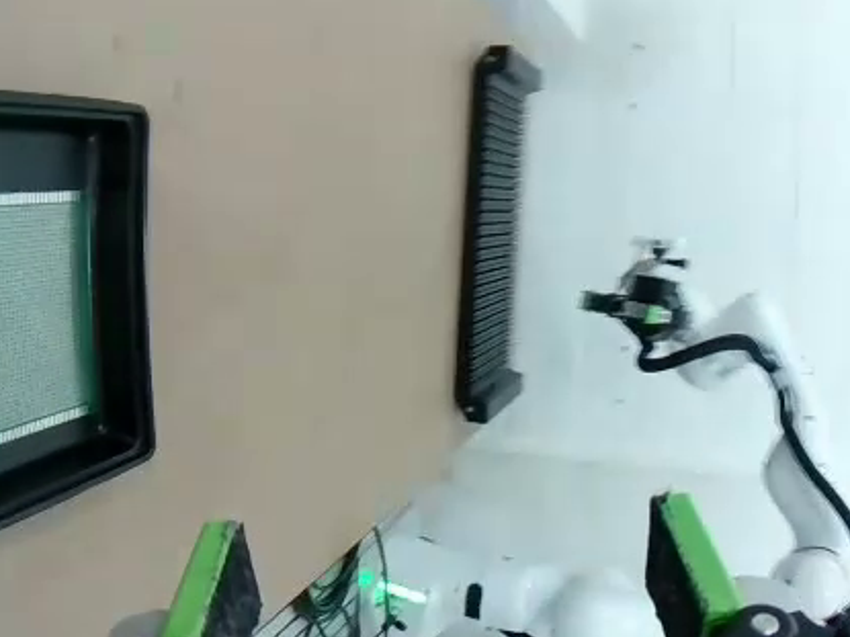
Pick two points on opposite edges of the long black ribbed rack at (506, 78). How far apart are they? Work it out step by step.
True span ≈ 47.4 cm
Edges: (485, 421), (508, 47)
Apparent span = √((508 - 485)² + (421 - 47)²) = 375 px
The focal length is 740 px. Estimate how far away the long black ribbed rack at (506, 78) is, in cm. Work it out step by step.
Distance from the camera = focal length × true span / apparent span = 740 × 47.4 / 375 = 93.5 cm
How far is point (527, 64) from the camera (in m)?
0.96
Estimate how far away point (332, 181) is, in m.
0.60
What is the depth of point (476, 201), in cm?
91.1
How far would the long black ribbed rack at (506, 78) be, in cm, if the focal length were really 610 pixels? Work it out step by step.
Distance from the camera = focal length × true span / apparent span = 610 × 47.4 / 375 = 77.1 cm
